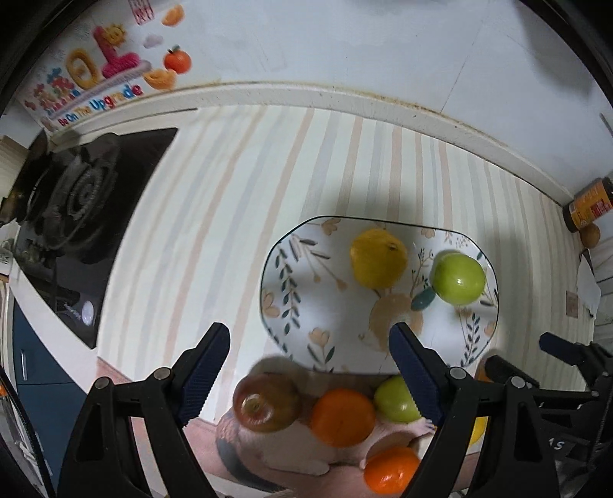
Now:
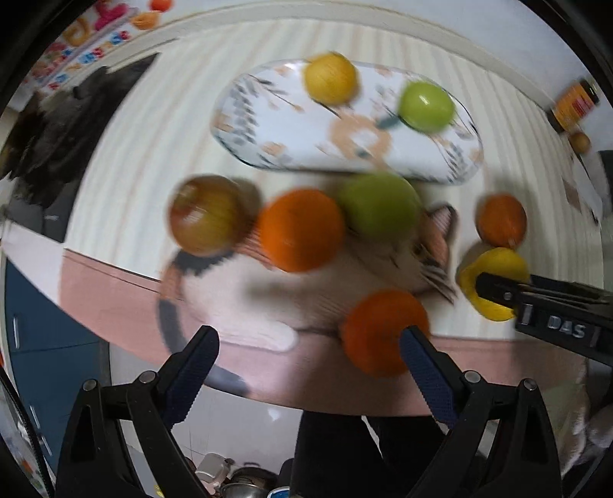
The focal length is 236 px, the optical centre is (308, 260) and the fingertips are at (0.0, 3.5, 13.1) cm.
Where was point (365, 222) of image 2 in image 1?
[390, 414]
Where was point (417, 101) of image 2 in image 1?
[454, 283]
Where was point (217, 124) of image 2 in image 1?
[264, 309]
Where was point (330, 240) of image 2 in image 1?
[364, 433]
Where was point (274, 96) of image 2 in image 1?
[317, 263]
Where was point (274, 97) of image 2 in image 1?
[317, 264]
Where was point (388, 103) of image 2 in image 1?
[425, 270]
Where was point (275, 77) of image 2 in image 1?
[317, 234]
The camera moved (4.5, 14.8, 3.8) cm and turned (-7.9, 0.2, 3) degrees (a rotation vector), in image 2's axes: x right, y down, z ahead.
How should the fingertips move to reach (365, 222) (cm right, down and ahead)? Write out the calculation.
Match in image 1: (390, 414)
Lens distortion: too large to triangulate
Depth by eye ≈ 15.7 cm
Right of the camera ≈ 4.0 cm
Down from the camera ≈ -2.6 cm
Offset = (right, down, depth) − fingertips = (4.0, -2.6, 15.7) − (0.0, 3.5, 13.1) = (4.0, -6.1, 2.6) cm
Between the fingers? no
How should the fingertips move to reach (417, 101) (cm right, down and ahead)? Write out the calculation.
Match in image 1: (454, 283)
Lens distortion: too large to triangulate
Depth by eye ≈ 16.3 cm
Right of the camera ≈ 10.0 cm
Down from the camera ≈ -14.6 cm
Offset = (right, down, depth) − fingertips = (10.0, -14.6, 16.3) − (0.0, 3.5, 13.1) = (10.0, -18.1, 3.2) cm
Between the fingers? no
